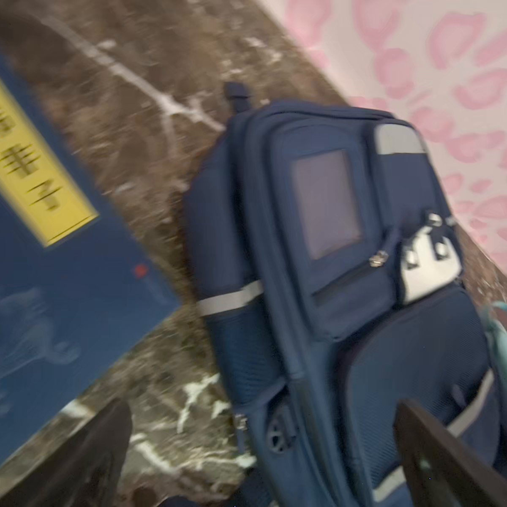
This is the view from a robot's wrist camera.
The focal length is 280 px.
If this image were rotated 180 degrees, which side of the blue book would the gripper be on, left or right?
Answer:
Left
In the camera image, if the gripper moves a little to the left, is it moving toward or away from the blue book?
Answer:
Toward
